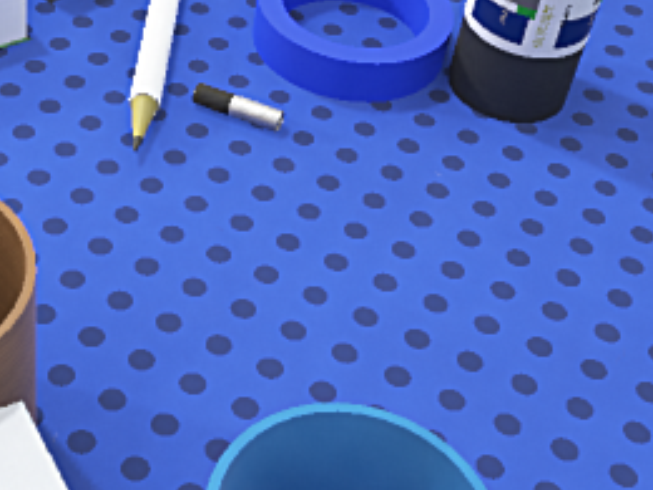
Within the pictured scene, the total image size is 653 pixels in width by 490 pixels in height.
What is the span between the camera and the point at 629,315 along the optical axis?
0.555 meters

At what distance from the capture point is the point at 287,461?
1.196 ft

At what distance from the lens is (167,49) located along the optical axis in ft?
2.036

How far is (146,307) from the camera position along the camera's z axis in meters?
0.515

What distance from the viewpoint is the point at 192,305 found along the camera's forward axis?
519mm

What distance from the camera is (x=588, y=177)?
616 millimetres
